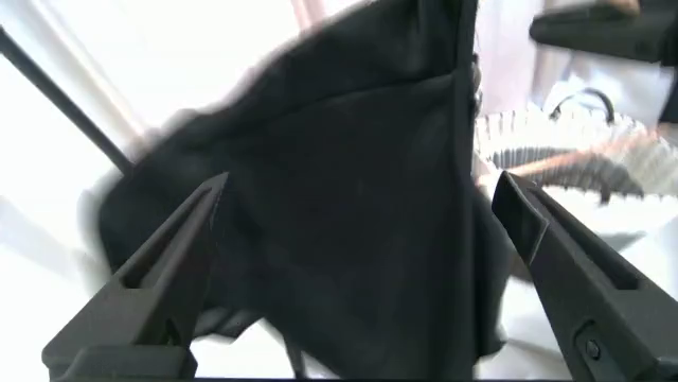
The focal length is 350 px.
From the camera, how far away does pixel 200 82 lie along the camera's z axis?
93.4cm

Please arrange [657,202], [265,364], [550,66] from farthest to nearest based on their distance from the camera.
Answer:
[550,66]
[265,364]
[657,202]

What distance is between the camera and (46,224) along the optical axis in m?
1.01

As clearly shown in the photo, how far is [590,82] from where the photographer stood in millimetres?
1532

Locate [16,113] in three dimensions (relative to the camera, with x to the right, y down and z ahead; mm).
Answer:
(-761, -191, 803)

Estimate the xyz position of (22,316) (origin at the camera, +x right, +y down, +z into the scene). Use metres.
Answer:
(-1.089, 0.424, 1.175)

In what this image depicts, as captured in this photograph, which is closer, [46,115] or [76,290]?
[46,115]

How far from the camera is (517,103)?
55.03 inches

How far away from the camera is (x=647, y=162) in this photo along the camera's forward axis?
89.2 centimetres

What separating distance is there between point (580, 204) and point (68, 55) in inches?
48.71

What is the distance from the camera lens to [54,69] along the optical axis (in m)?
0.78

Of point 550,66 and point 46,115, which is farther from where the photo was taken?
point 550,66

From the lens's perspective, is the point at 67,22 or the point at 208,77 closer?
the point at 67,22

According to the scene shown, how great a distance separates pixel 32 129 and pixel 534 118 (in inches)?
52.74

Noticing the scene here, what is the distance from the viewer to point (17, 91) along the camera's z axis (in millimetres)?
777

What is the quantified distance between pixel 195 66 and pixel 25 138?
0.45 metres

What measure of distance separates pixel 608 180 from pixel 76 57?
1.46m

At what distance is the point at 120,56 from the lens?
2.710 feet

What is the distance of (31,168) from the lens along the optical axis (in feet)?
2.92

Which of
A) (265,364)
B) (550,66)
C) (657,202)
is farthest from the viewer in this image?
(550,66)

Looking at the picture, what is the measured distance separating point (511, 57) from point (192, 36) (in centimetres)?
105.9

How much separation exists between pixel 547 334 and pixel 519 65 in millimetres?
929

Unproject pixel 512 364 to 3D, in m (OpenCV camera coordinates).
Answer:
(0.397, 0.389, 0.780)
